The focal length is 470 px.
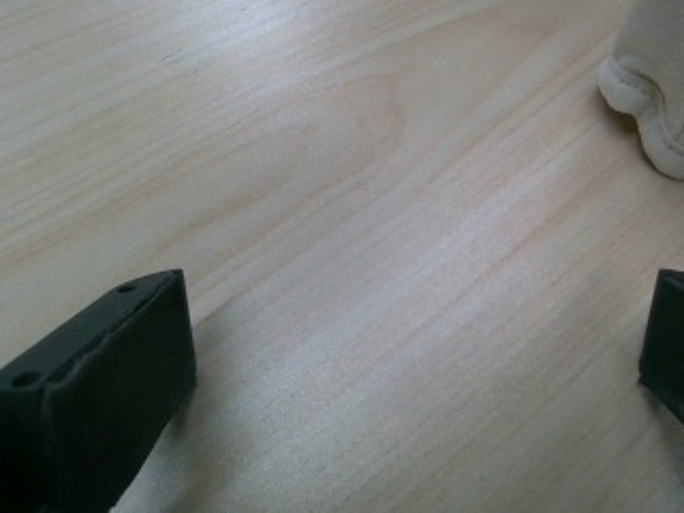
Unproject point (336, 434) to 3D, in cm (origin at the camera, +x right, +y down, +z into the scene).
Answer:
(-0.1, 3.7, 9.7)

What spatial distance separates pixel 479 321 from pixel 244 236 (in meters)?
0.061

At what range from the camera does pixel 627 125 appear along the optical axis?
0.426 feet

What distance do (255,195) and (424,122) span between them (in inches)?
2.07

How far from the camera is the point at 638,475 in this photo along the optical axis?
0.090m

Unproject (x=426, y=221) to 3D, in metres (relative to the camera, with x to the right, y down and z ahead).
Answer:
(0.022, -0.009, 0.118)

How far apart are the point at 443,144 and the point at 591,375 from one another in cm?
7.0

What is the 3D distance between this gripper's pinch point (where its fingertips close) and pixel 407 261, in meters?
0.006

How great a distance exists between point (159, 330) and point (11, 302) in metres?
0.061

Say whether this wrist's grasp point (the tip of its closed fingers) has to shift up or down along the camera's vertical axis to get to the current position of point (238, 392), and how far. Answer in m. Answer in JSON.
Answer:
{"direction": "down", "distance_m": 0.022}

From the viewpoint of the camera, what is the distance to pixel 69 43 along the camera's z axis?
0.153 metres

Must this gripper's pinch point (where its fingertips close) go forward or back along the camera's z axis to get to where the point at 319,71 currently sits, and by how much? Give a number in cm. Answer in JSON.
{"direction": "forward", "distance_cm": 3.0}

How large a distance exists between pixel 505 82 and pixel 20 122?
0.144m

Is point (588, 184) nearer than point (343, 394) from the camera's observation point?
No

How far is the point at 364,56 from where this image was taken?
5.71 inches

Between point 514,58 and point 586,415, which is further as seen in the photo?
point 514,58

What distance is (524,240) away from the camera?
11.4 centimetres

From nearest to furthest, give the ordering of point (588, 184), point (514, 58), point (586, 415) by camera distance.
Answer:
point (586, 415)
point (588, 184)
point (514, 58)

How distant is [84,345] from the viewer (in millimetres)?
64

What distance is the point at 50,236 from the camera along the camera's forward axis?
12.2 cm

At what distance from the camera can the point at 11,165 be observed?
0.132 metres

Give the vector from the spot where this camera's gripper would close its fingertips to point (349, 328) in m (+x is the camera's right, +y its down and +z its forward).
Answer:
(-0.015, 0.009, -0.006)

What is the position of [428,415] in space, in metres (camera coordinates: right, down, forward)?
(0.019, 0.034, 0.098)

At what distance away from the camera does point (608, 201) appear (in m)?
0.118

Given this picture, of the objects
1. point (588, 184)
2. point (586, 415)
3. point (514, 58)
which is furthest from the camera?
point (514, 58)
